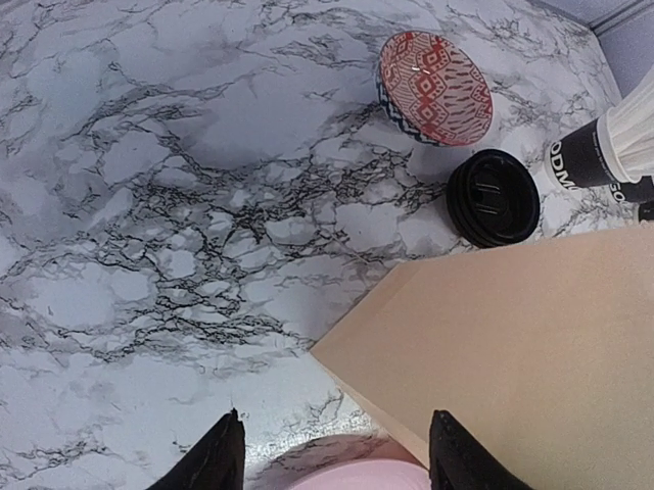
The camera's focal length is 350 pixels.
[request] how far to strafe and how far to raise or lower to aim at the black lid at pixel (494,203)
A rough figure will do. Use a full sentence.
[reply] Lining the jaws up with the black lid at pixel (494,203) requires a translation of 15 cm right and 0 cm up.
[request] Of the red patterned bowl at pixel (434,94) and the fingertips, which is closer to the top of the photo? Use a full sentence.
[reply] The red patterned bowl at pixel (434,94) is nearer the top of the photo than the fingertips.
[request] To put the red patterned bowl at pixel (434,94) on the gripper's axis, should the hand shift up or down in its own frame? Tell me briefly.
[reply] Move the gripper up.
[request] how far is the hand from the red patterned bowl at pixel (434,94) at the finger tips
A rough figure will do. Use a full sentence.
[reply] Measured at the fingertips, my distance to the red patterned bowl at pixel (434,94) is 32 cm.
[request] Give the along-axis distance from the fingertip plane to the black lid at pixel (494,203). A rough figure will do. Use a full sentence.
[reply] Along the tool axis, the black lid at pixel (494,203) sits beyond the tool tip by 23 cm.
